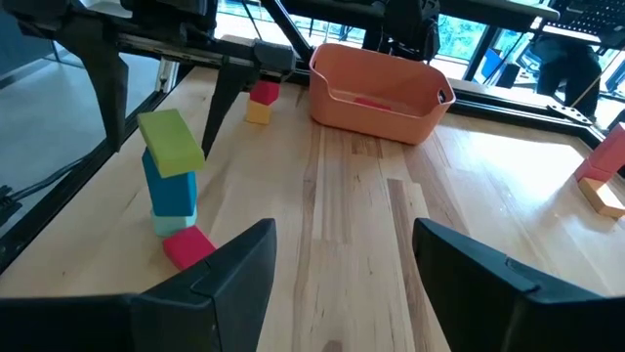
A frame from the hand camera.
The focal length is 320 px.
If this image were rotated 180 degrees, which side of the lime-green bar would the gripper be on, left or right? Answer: Left.
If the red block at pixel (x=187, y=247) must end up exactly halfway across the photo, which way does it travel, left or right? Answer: Right.
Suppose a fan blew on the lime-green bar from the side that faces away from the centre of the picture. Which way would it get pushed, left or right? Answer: Right.
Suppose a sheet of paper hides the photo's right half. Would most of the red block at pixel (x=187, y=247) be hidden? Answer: No.
